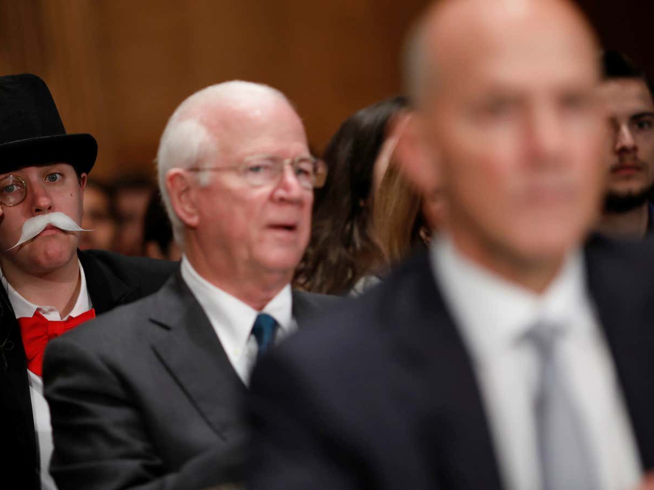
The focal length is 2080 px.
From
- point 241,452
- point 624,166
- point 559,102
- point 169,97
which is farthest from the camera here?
point 169,97

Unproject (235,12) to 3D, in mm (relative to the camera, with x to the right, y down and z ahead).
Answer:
(-608, -1543, 13795)

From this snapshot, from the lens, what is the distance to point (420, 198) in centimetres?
610

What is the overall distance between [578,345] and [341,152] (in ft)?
16.2

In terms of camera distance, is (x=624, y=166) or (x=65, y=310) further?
(x=624, y=166)

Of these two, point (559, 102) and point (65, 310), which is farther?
point (65, 310)

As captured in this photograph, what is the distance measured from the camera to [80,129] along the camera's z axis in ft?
42.4

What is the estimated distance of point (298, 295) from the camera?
5043mm

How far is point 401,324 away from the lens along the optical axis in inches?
93.9

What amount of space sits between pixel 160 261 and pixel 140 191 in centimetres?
586

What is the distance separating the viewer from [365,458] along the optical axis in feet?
7.48

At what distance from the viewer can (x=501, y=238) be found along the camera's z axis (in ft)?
7.36

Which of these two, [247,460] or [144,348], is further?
[144,348]

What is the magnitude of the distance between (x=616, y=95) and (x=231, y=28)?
7186 millimetres

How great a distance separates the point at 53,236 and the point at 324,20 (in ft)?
29.2

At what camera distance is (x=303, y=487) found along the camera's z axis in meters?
2.27

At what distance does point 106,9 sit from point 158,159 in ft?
26.8

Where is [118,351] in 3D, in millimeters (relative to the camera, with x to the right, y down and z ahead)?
(-444, 228, 4430)

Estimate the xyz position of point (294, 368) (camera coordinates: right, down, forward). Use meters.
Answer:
(-0.04, 0.14, 2.33)

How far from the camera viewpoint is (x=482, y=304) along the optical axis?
2311 millimetres

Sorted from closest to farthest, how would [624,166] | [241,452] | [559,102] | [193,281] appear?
[559,102] → [241,452] → [193,281] → [624,166]

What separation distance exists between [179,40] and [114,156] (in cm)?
87

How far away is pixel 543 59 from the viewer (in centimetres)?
221
